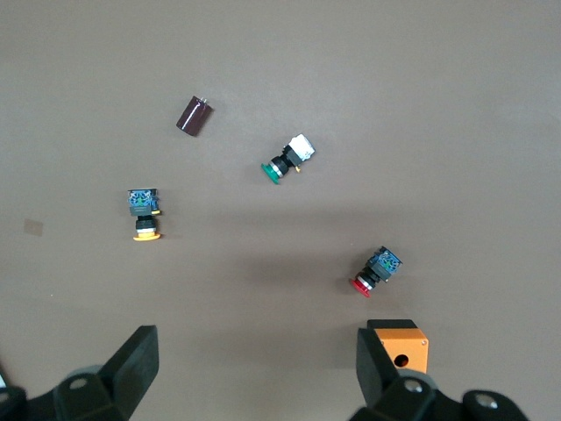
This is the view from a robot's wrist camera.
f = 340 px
Input: I'd like the distance from the camera to the spot at pixel (464, 63). Measure in cm. Tell me briefly.
Output: Somewhere near 49.4 centimeters.
Input: I'd like the distance from the camera to the spot at pixel (252, 193). Measure in cm. Tell me briefly.
Output: Somewhere near 52.9 centimeters.
Input: I'd like the distance from the camera to the spot at pixel (379, 317). Measure in cm. Tell me briefly.
Output: Somewhere near 56.0 centimeters.
Input: I'd like the distance from the camera to the spot at pixel (132, 232). Measure in cm. Tell me briefly.
Output: Somewhere near 54.2 centimeters.
Input: I'd like the distance from the camera to the spot at pixel (64, 304). Measure in cm. Tell me briefly.
Output: Somewhere near 56.3 centimeters.
